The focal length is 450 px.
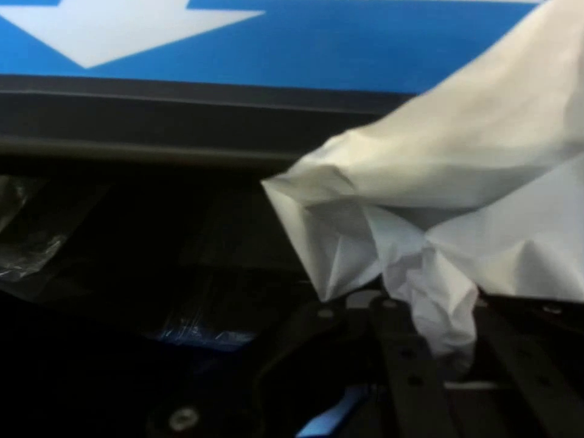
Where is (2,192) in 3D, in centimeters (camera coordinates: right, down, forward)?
(-17.3, -1.6, 28.1)

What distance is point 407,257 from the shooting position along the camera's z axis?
0.13 meters

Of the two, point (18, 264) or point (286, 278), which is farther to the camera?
point (286, 278)

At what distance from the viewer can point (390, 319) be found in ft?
0.36

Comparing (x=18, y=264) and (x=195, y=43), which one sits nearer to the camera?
(x=195, y=43)

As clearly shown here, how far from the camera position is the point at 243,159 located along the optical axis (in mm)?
121

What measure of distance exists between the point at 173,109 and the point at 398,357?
0.291 ft

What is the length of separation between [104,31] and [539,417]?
0.512 feet

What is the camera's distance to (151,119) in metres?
0.13

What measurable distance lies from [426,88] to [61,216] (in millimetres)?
285

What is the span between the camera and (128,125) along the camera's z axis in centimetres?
12.8

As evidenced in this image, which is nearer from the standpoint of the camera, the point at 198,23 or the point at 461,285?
the point at 461,285

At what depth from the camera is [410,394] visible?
0.08 m

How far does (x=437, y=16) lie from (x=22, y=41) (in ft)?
0.43

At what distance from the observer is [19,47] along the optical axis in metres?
0.15

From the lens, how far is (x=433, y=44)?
0.13 m

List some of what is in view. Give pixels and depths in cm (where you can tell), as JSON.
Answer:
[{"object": "paper", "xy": [508, 207]}, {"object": "sign", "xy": [326, 49], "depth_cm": 13.0}]

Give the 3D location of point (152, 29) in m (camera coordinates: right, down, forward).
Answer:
(-0.043, -0.059, 0.144)
